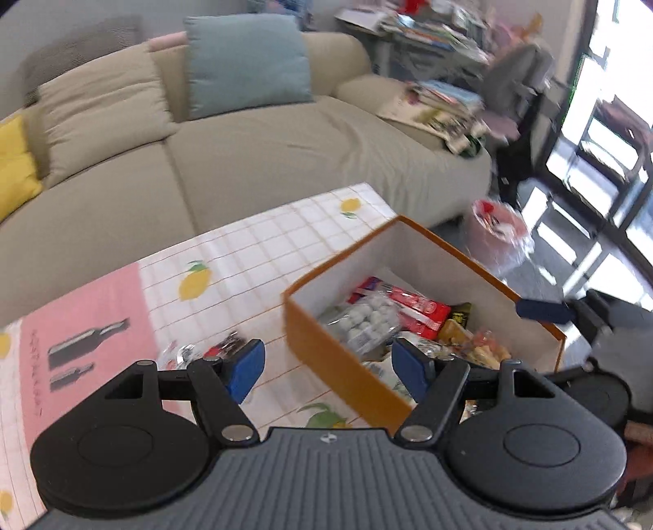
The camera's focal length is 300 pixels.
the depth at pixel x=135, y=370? 3.1 in.
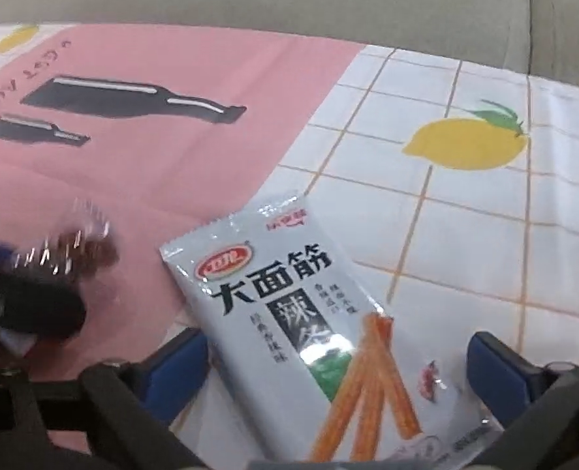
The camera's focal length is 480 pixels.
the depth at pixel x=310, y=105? 11.1 in.
